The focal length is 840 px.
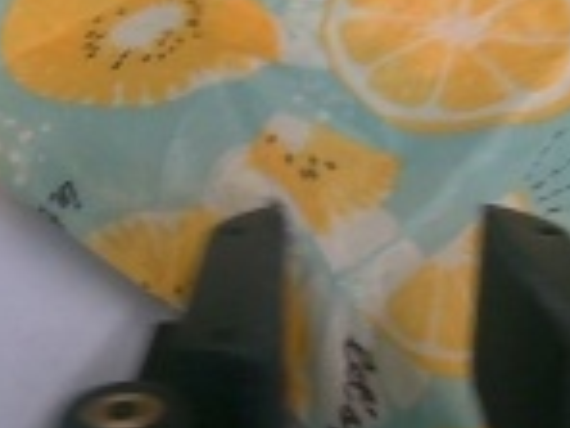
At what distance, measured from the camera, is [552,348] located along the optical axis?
7.7cm

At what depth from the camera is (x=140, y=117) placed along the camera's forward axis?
0.130 metres

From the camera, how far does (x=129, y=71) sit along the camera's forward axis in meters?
0.135

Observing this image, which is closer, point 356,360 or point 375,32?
point 356,360

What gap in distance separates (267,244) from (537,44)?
8.5 cm

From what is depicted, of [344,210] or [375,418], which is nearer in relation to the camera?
[375,418]

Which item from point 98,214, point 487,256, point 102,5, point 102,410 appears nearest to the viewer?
point 102,410

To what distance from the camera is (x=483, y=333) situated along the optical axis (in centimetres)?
9.6

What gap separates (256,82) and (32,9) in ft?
0.129

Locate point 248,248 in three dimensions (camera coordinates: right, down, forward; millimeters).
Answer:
(-4, 4, 93)

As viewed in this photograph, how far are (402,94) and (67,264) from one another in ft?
0.202

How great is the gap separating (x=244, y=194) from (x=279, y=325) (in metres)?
0.050

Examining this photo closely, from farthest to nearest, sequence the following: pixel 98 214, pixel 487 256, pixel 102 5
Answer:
pixel 102 5
pixel 98 214
pixel 487 256

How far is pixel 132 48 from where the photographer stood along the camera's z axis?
139 millimetres

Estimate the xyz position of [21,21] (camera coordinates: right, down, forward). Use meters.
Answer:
(-0.043, -0.031, 0.138)

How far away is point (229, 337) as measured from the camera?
7.4 centimetres

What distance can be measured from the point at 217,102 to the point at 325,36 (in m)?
0.029

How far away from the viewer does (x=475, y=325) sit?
3.87 inches

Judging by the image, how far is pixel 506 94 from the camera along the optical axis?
145mm

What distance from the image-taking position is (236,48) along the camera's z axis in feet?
0.466

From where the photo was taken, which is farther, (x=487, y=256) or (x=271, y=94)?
(x=271, y=94)

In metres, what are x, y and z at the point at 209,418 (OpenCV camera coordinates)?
(-0.007, 0.018, 0.074)

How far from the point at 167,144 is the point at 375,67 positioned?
41 millimetres
